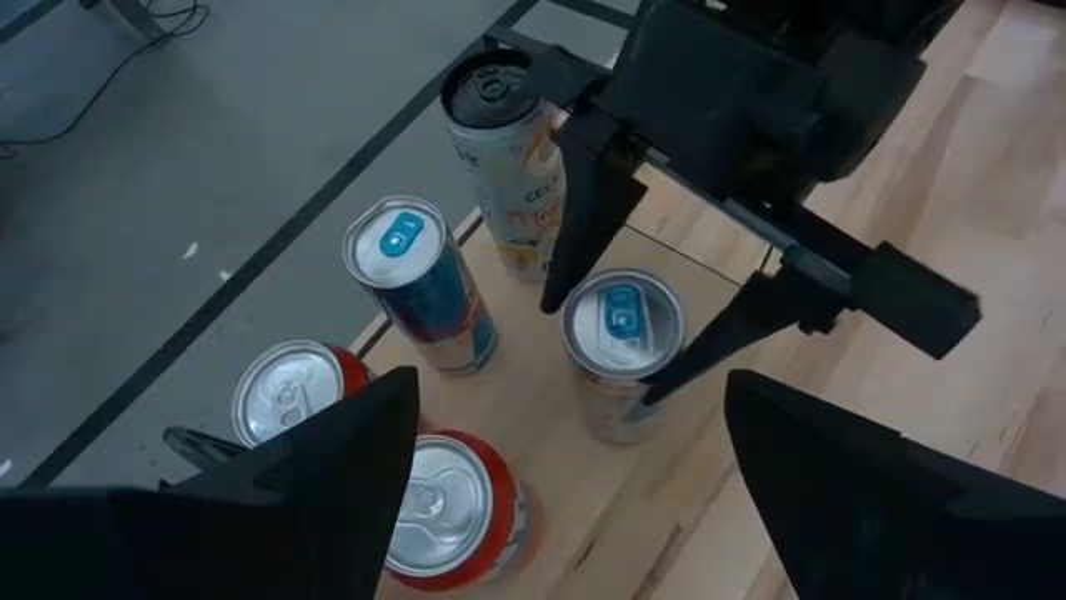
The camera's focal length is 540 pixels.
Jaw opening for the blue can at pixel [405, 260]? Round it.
2 inches
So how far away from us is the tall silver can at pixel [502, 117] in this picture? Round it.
10 inches
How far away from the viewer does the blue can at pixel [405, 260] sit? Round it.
10 inches
